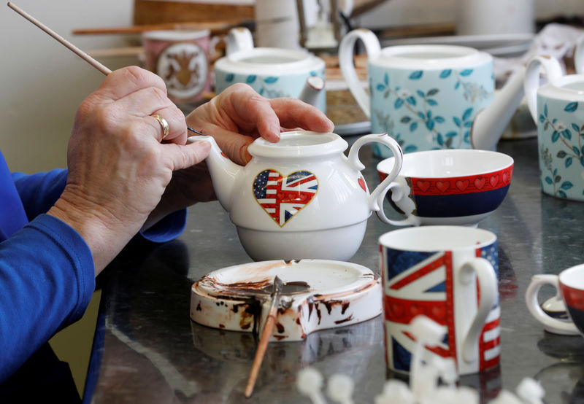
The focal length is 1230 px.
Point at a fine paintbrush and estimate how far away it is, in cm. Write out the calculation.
Location: (264, 336)
Edges: (248, 397), (279, 278)
Size in the image = sqrt((279 - 248)^2 + (397 - 278)^2) = 123 px
True size: about 7.8 cm
Depth = focal length * true size / size in the image = 1230 * 7.8 / 123 = 78.0 cm
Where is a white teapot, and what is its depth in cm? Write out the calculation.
Location: (299, 195)
Edges: (216, 195), (384, 195)
Size in the image = 384 - 216 = 168 px
True size: about 12.5 cm
Depth = focal length * true size / size in the image = 1230 * 12.5 / 168 = 91.5 cm
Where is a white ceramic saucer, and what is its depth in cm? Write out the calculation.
Location: (297, 300)
Edges: (190, 300), (380, 293)
Size in the image = sqrt((380 - 190)^2 + (300 - 293)^2) = 190 px
True size: about 12.8 cm
Depth = focal length * true size / size in the image = 1230 * 12.8 / 190 = 82.9 cm
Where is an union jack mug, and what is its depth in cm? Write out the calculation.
Location: (442, 294)
Edges: (424, 227), (463, 373)
Size in the image = sqrt((463 - 424)^2 + (373 - 227)^2) = 151 px
True size: about 9.0 cm
Depth = focal length * true size / size in the image = 1230 * 9.0 / 151 = 73.3 cm
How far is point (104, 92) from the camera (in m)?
0.933
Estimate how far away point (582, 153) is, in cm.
107.8
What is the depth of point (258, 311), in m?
0.817
